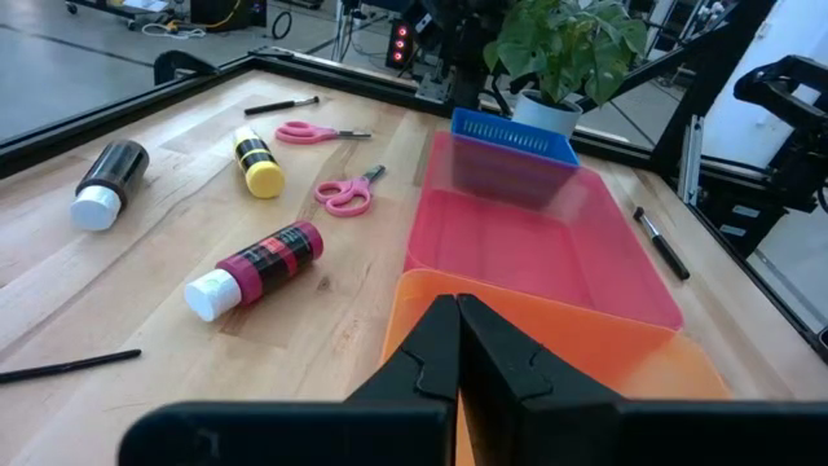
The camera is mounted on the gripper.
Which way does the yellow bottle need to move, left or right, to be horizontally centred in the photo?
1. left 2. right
2
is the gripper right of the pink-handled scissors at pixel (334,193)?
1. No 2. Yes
2
